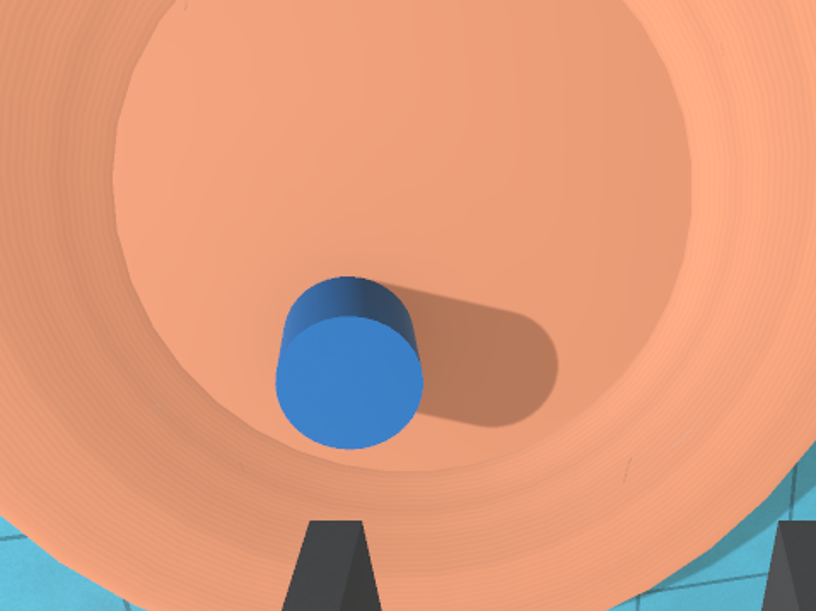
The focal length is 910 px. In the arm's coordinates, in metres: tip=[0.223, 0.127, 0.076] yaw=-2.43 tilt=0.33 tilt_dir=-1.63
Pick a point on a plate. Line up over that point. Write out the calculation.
Plate: at (533, 246)
Where the gripper would land: (467, 301)
Error right in the picture ~ 0.016 m
Error up in the picture ~ 0.011 m
Picture right, in the arm's axes = (cos(yaw), sin(yaw)) = (cos(-2.43), sin(-2.43)) = (-0.757, -0.653)
Picture up, in the arm's axes = (-sin(yaw), cos(yaw)) = (0.653, -0.757)
Move = error right * picture right + error up * picture up = 0.016 * (-0.757, -0.653) + 0.011 * (0.653, -0.757) = (-0.005, -0.019) m
Target = tip + move = (0.223, 0.127) + (-0.005, -0.019) = (0.218, 0.108) m
Length of the move = sqrt((-0.005)**2 + (-0.019)**2) = 0.01965 m
Lined up already (within 0.02 m)? 0.01965 < 0.02, so yes
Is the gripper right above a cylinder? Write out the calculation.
Cylinder: at (349, 364)
Where the gripper would land: (467, 301)
Error right in the picture ~ -0.027 m
Error up in the picture ~ -0.002 m
Picture right, in the arm's axes = (cos(yaw), sin(yaw)) = (cos(-2.43), sin(-2.43)) = (-0.757, -0.653)
Picture up, in the arm's axes = (-sin(yaw), cos(yaw)) = (0.653, -0.757)
Move = error right * picture right + error up * picture up = -0.027 * (-0.757, -0.653) + (-0.002) * (0.653, -0.757) = (0.019, 0.019) m
Target = tip + move = (0.223, 0.127) + (0.019, 0.019) = (0.242, 0.146) m
Length of the move = sqrt(0.019**2 + 0.019**2) = 0.027 m
Lined up (within 0.02 m)? 0.027 >= 0.02, so no
